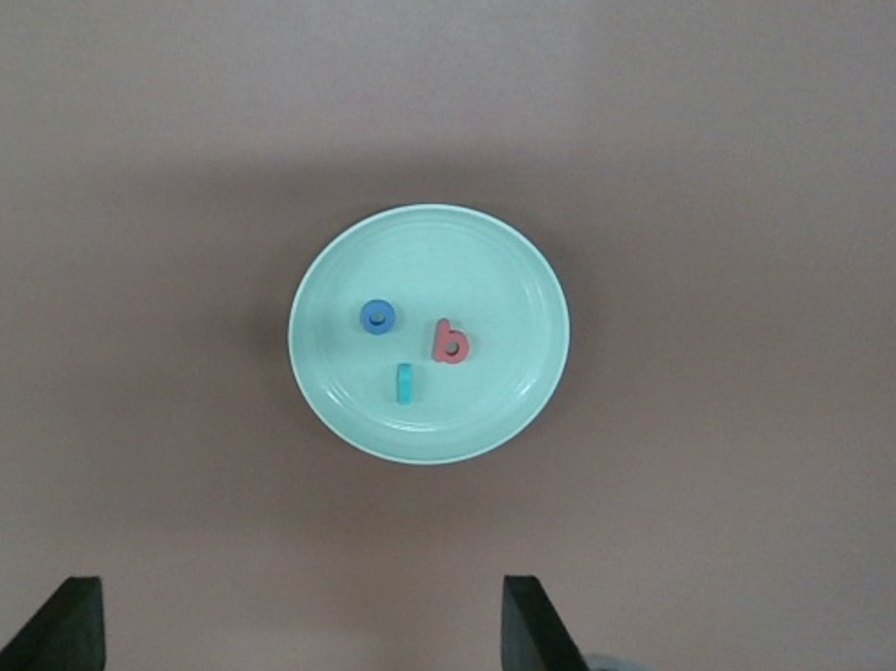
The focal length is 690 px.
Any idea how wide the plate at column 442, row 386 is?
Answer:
0.195 m
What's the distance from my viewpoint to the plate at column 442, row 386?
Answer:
0.515 m
